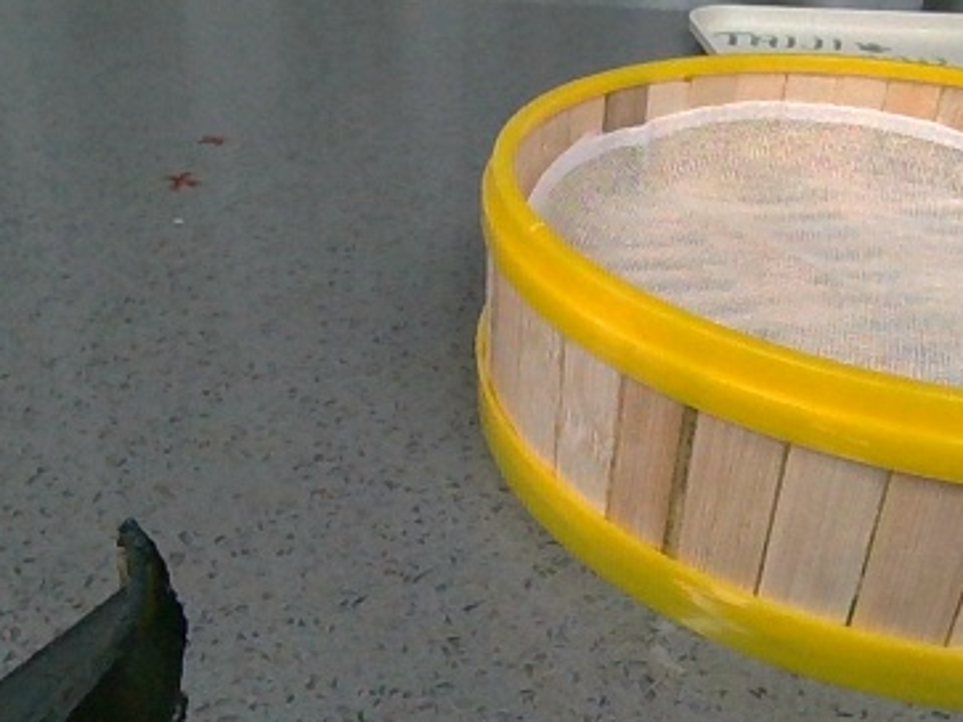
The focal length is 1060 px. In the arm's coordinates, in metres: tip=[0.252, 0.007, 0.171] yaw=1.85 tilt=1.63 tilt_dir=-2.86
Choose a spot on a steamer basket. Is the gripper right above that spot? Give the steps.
Steamer basket: at (876, 532)
Going straight down, the gripper lands: below the picture
Gap right in the picture ≈ 0.055 m
Gap up in the picture ≈ 0.074 m
Picture right, in the arm's axes = (cos(yaw), sin(yaw)) = (cos(1.85), sin(1.85)) = (-0.276, 0.961)
Picture up, in the arm's axes = (-sin(yaw), cos(yaw)) = (-0.961, -0.276)
Move = gap right × picture right + gap up × picture up = 0.055 × (-0.276, 0.961) + 0.074 × (-0.961, -0.276) = (-0.086, 0.032) m
Target = tip + move = (0.252, 0.007) + (-0.086, 0.032) = (0.166, 0.039) m
Distance to move = √((-0.086)² + 0.032²) = 0.092 m
Lined up (within 0.02 m)? 0.092 ≥ 0.02, so no
